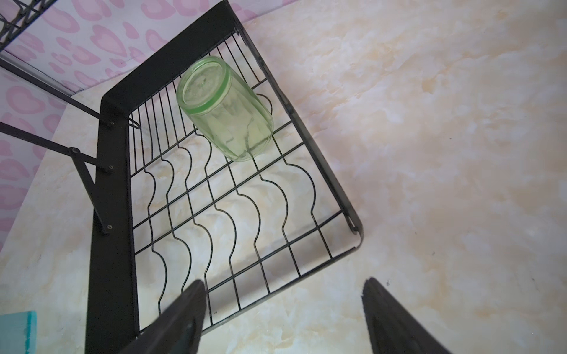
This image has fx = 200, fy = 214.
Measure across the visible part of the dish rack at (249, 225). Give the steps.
Actual size: about 41.3 cm
Opposite edges: (138, 67), (234, 316)
Apparent size = sqrt((234 - 138)^2 + (316 - 67)^2) = 267 px
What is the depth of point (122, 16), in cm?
43.7
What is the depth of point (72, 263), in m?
0.35
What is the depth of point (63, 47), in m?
0.50
